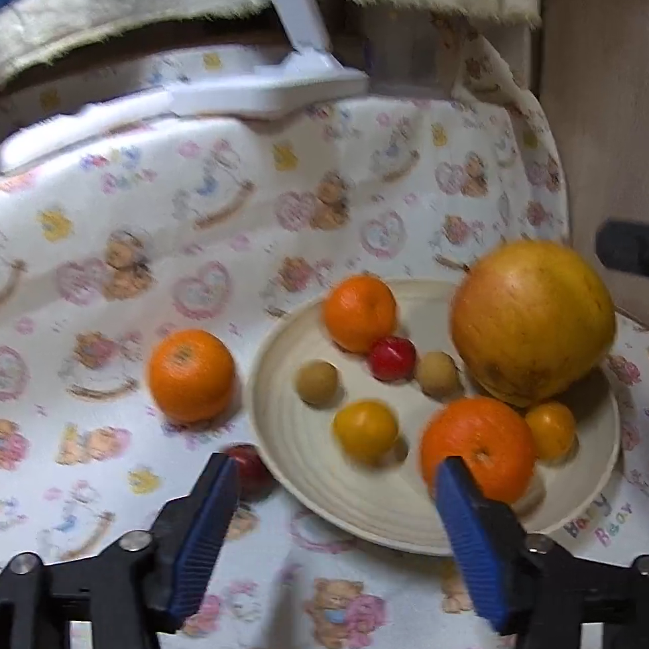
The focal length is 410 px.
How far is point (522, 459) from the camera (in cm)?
14.3
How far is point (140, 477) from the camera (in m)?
0.186
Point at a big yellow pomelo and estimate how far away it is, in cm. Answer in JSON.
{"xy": [532, 316], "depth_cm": 16.0}
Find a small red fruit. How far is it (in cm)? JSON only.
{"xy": [392, 358], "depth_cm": 22.0}
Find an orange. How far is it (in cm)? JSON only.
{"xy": [484, 433], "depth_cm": 14.8}
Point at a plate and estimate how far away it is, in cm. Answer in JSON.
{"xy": [385, 504], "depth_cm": 17.0}
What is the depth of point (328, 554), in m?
0.156
